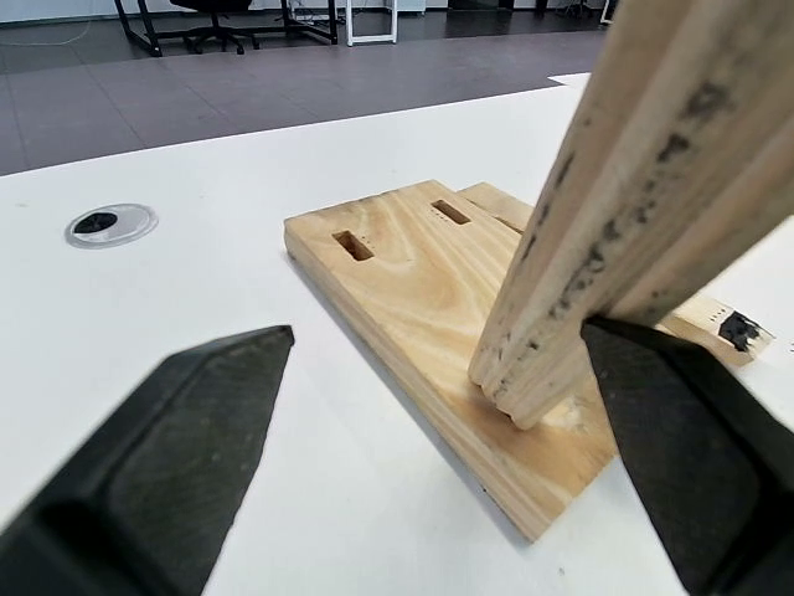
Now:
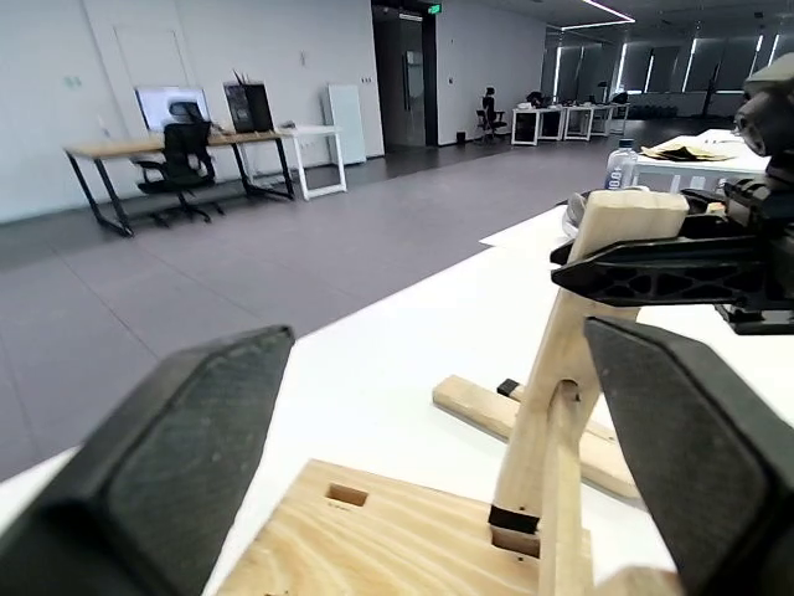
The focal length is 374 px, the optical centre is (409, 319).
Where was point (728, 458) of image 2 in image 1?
on the gripper
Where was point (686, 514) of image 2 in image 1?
on the gripper
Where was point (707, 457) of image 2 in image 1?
on the gripper
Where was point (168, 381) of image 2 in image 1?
on the gripper
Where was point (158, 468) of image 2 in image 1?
on the gripper
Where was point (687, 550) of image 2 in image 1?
on the gripper
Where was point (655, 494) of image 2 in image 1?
on the gripper
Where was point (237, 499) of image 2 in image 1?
on the gripper
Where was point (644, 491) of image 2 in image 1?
on the gripper
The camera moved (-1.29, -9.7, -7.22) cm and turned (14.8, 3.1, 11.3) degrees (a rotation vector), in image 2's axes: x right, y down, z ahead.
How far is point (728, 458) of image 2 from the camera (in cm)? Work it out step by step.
Same point in image 1: it moves with the camera, so can't triangulate
Estimated depth ≈ 5.2 cm
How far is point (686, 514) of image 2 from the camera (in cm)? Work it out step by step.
Same point in image 1: it moves with the camera, so can't triangulate
Estimated depth ≈ 6.1 cm
